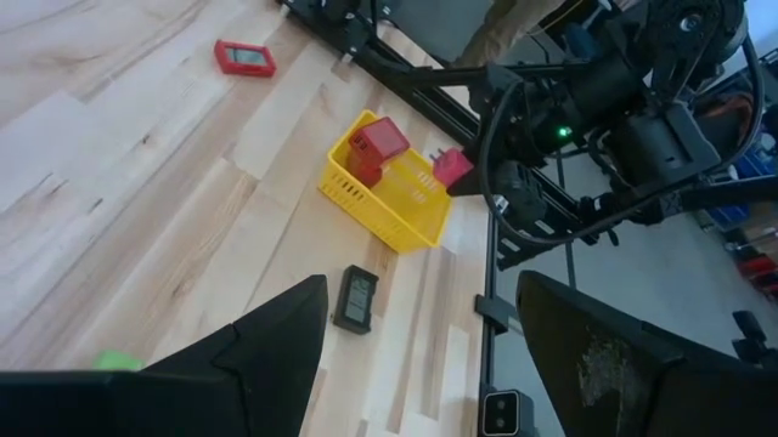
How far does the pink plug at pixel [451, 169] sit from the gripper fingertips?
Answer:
339 mm.
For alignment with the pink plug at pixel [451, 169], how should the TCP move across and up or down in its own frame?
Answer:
54 mm to the right, 38 mm down.
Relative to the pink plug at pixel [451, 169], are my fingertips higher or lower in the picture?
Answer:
Lower.
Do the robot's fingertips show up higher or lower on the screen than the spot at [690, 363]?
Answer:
Higher.
